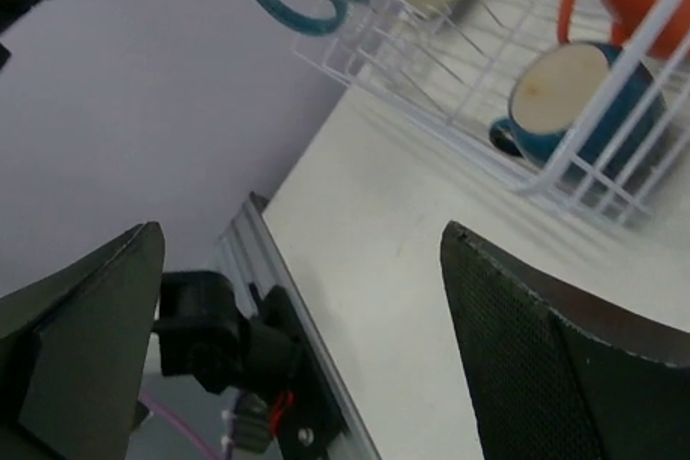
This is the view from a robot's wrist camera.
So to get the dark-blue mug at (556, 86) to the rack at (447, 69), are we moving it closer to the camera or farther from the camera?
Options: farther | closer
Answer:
farther
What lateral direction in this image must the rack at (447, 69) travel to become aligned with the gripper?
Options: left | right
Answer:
left
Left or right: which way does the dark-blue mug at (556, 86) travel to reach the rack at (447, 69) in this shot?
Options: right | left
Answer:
left
